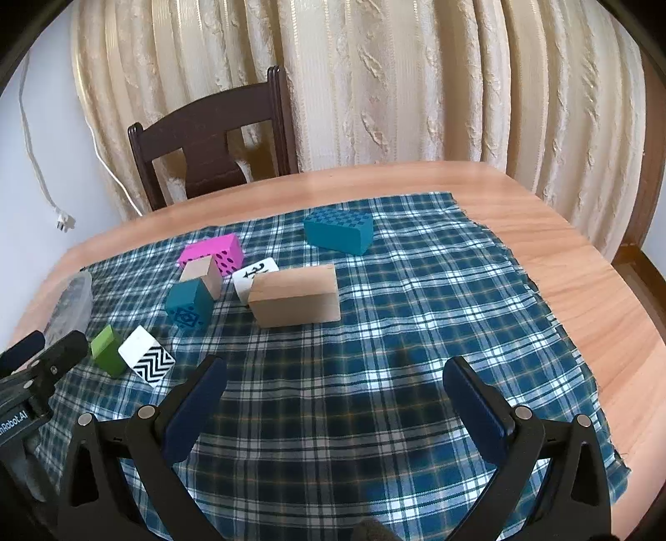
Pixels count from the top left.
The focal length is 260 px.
Distance from pixel x=438, y=423 to pixel x=227, y=75?
1) 1554 millimeters
2) 715 millimeters

2

What's the depth to pixel x=227, y=75?
1) 263 millimeters
2) 420 millimeters
3) 671 millimeters
4) 1073 millimeters

2

So how far away from us is pixel x=253, y=270 in this picture?
1) 204 millimeters
2) 95 millimeters
3) 439 millimeters
4) 44 millimeters

1

Which is farther out, pixel x=488, y=435 or pixel x=438, y=423?
1) pixel x=438, y=423
2) pixel x=488, y=435

1

Estimate the true distance between pixel x=434, y=420 and pixel x=253, y=270.
1) 171 millimeters
2) 116 millimeters
3) 79 millimeters
4) 251 millimeters

1

Please tell me the depth of pixel x=533, y=424 as seen from the camera.
1) 50 millimeters
2) 15 millimeters
3) 27 millimeters

1

what's the real distance pixel x=533, y=424 to pixel x=141, y=316
1) 142 millimeters
2) 295 millimeters

2

Now determine: pixel x=141, y=316 or pixel x=434, y=420, which is farther from the camera?
1) pixel x=141, y=316
2) pixel x=434, y=420

1

